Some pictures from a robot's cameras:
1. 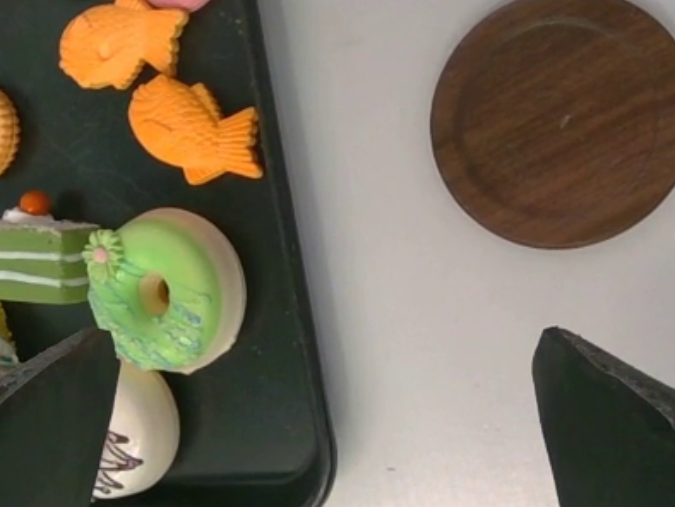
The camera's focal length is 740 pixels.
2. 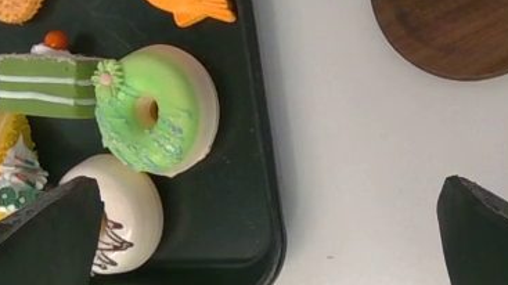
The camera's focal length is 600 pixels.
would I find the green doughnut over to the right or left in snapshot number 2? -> left
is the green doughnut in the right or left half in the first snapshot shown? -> left
